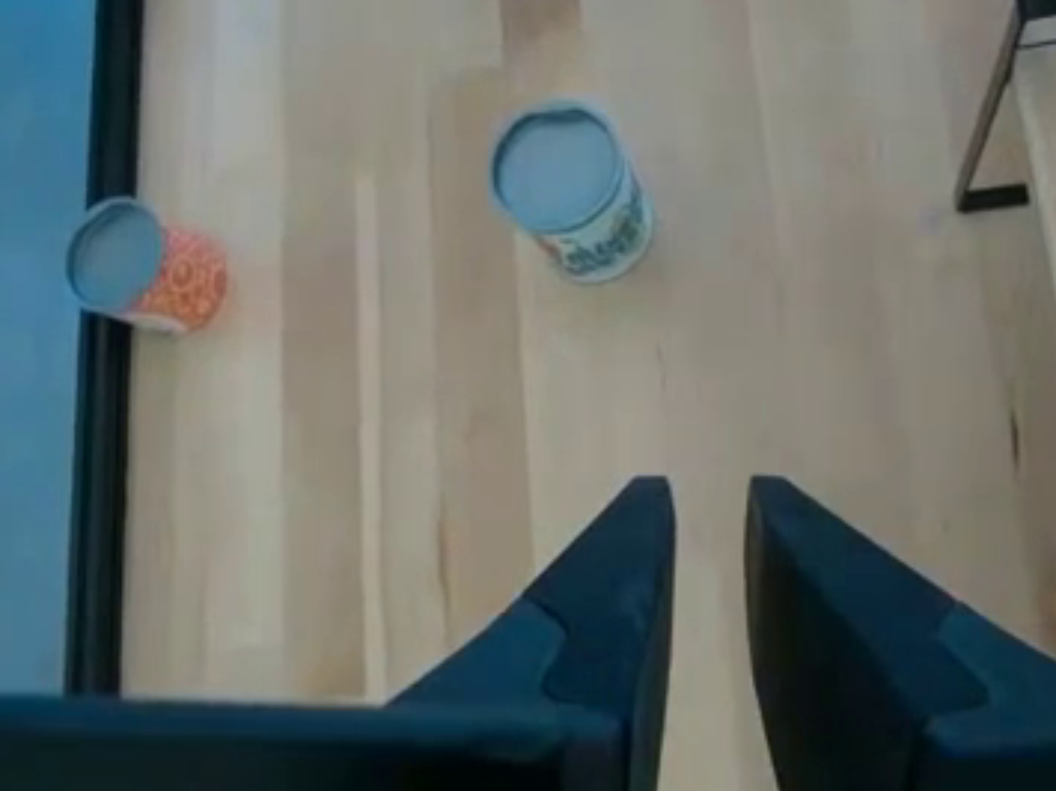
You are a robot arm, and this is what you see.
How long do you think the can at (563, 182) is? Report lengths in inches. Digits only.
3.8
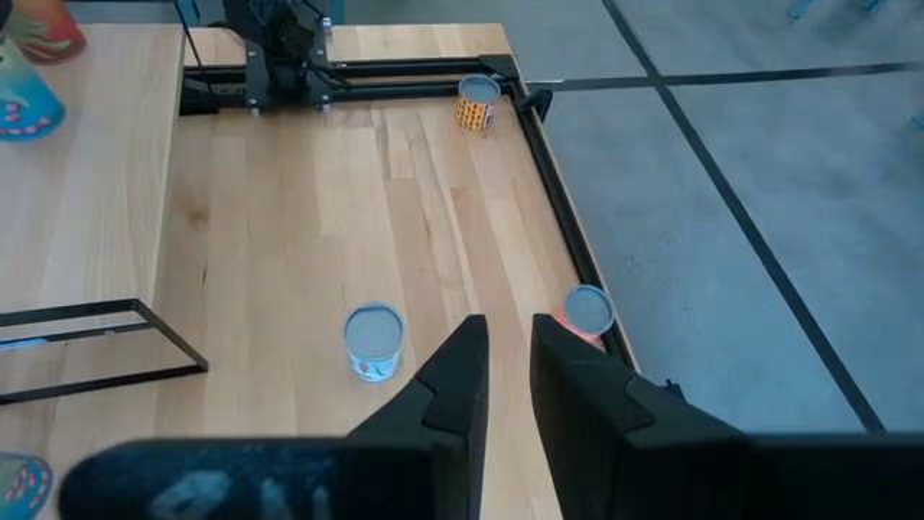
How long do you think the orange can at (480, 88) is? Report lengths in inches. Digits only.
3.3
